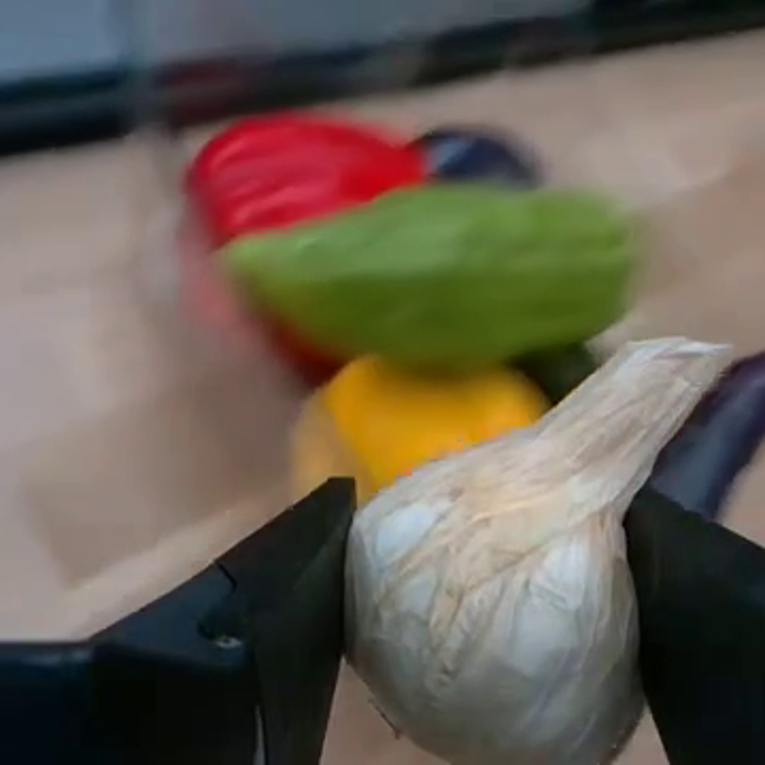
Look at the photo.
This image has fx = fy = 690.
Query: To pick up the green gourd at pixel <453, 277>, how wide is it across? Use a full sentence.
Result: The green gourd at pixel <453, 277> measures 4.4 centimetres across.
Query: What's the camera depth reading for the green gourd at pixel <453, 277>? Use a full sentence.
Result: From the lens, the green gourd at pixel <453, 277> is about 15.6 centimetres away.
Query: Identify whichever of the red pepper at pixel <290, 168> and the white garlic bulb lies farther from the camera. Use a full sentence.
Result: Seen from the camera, of the red pepper at pixel <290, 168> and the white garlic bulb the further one is the red pepper.
